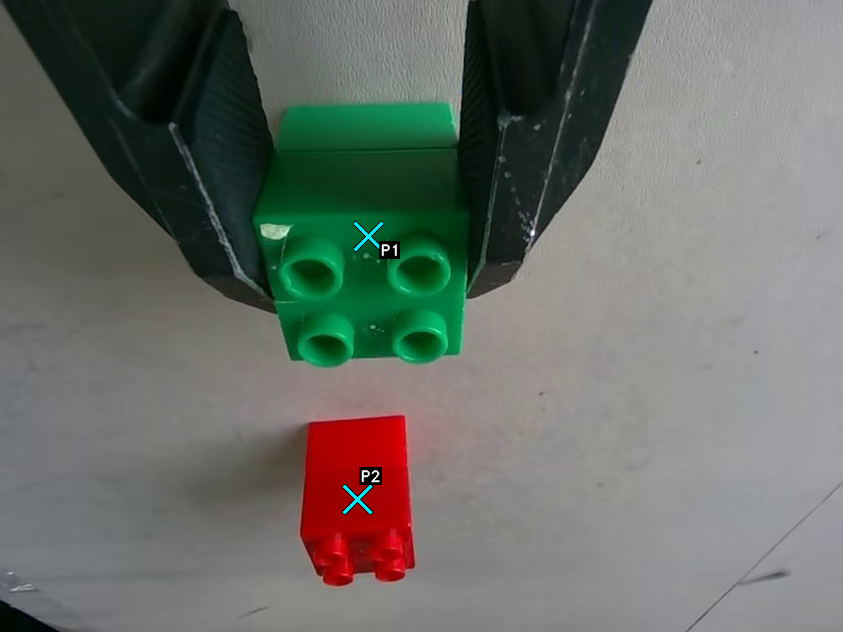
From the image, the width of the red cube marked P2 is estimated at 1.2 inches.
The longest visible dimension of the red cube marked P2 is 1.8 inches.
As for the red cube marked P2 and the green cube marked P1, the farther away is the red cube.
